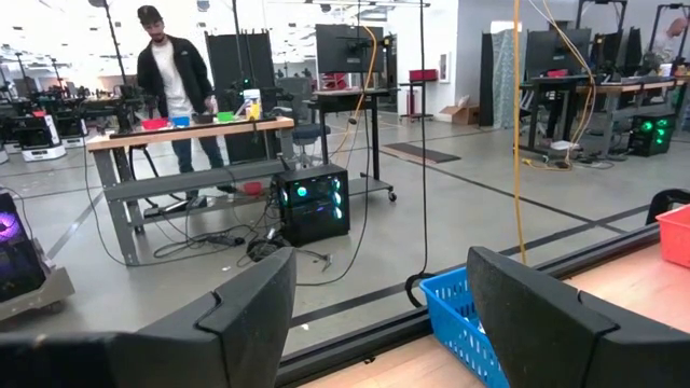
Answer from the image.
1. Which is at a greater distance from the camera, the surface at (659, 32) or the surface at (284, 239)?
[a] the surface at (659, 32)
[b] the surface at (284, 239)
[a]
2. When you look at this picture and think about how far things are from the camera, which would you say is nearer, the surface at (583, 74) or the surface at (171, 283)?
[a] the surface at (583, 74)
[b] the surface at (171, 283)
[b]
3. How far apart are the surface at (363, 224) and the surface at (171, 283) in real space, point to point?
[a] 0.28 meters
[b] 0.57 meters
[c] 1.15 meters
[c]
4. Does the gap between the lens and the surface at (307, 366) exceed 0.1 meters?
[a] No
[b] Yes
[b]
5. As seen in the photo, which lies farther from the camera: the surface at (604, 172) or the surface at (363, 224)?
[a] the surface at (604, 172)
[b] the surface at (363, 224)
[a]
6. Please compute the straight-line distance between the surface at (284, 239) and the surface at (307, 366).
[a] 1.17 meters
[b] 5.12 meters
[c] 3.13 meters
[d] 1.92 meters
[d]
